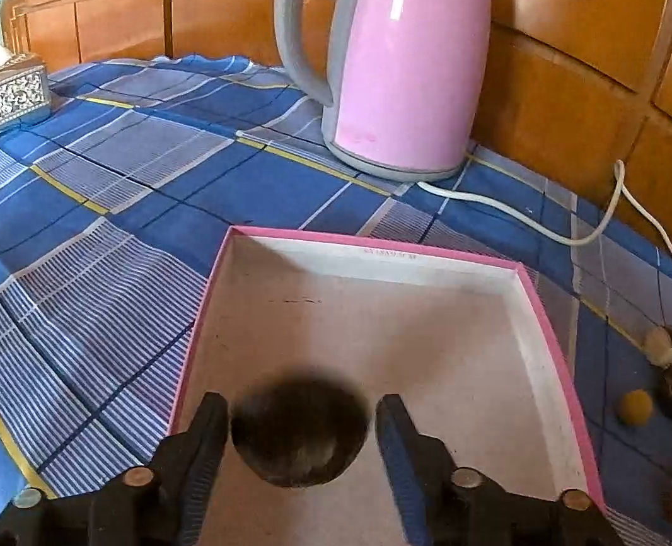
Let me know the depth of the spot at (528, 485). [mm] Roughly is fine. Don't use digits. One hundred fifty-six millimetres
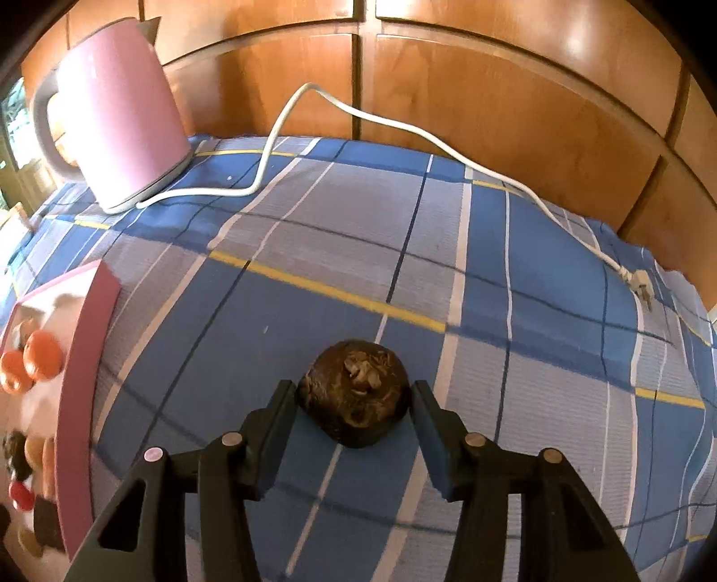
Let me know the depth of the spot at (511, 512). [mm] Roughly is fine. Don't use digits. Ninety-four millimetres
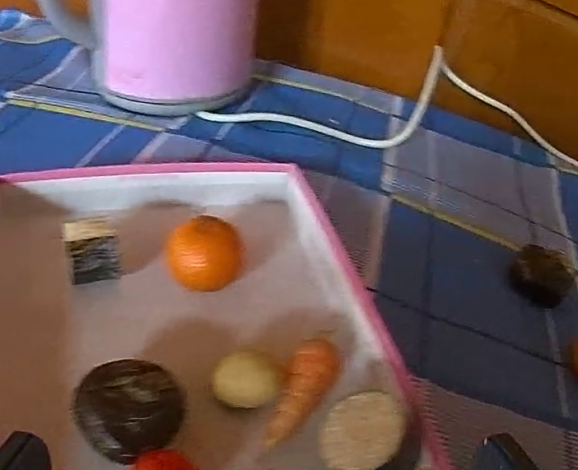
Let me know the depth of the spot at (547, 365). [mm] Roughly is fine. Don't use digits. Two hundred seventy-five millimetres
